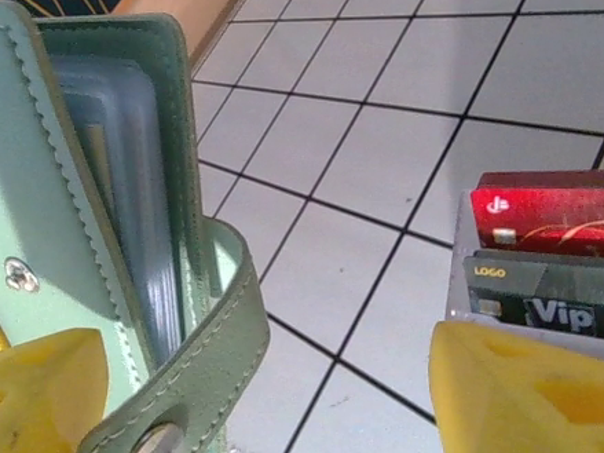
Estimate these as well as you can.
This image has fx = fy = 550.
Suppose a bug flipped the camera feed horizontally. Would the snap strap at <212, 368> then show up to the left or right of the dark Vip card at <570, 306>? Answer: right
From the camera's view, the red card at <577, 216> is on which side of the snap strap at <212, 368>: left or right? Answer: right
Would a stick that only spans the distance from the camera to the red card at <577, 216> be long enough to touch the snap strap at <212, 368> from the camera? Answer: yes
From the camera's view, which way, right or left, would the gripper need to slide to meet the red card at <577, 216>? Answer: right
